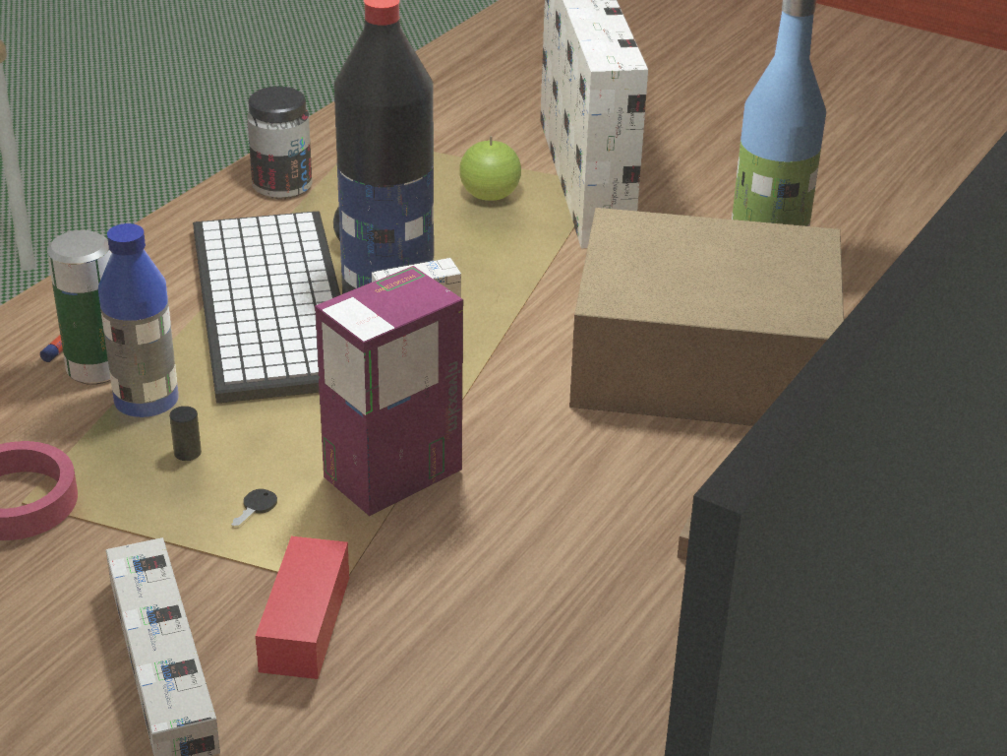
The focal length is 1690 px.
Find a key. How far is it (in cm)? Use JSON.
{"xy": [256, 505], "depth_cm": 138.1}
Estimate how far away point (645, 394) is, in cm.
148.7
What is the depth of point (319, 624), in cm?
122.3
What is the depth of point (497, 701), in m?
1.218
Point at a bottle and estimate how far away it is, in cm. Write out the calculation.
Location: (137, 327)
Edge pixels: (124, 223), (148, 416)
Apparent size = sqrt((148 - 124)**2 + (416 - 223)**2) = 194 px
True size ~ 17.6 cm
Distance from the camera = focal length * true size / apparent size = 1690 * 17.6 / 194 = 153.3 cm
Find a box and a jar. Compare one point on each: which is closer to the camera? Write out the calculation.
Box: pixel (390, 388), depth ~ 132.2 cm
Jar: pixel (279, 142), depth ~ 175.3 cm
Comparison: 132.2 < 175.3
Closer: box
